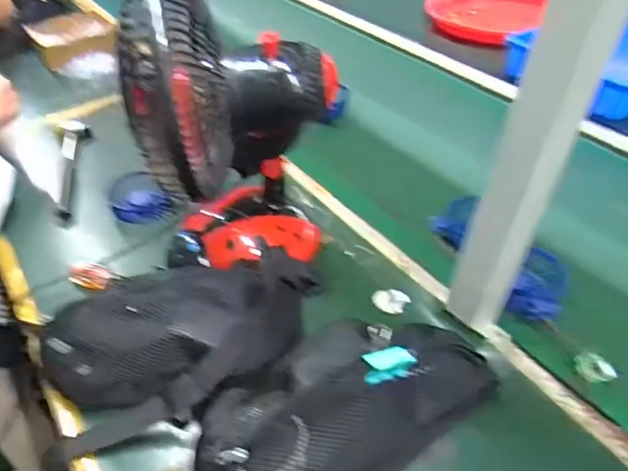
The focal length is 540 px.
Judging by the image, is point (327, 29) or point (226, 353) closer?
point (226, 353)

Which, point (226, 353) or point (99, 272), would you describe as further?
point (99, 272)

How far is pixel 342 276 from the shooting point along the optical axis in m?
0.663

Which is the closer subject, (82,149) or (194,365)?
(194,365)

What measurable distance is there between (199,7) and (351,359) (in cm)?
33.7

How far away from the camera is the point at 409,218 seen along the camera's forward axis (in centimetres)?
78.4

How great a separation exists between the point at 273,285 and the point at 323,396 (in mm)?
128

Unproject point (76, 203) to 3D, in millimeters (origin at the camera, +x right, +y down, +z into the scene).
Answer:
(-346, -47, 753)

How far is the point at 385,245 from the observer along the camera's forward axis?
2.250ft

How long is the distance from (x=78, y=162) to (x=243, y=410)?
54.0 centimetres

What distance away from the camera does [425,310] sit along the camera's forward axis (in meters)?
0.608

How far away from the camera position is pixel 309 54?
20.28 inches

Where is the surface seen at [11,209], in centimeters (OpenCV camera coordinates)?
(-42.3, -3.7, 70.9)

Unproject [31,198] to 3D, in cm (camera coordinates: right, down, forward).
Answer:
(-39.8, -5.3, 71.8)

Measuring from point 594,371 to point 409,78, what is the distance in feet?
2.053

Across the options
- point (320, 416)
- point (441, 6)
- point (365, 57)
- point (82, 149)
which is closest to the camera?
point (320, 416)

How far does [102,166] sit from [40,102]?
290 millimetres

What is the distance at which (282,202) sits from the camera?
2.298 ft

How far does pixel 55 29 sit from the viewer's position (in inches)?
42.40

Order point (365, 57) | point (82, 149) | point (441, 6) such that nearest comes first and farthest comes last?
point (82, 149) → point (365, 57) → point (441, 6)

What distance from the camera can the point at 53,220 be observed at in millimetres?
714

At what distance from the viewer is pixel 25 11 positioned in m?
1.182

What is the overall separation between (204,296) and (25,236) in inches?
12.89
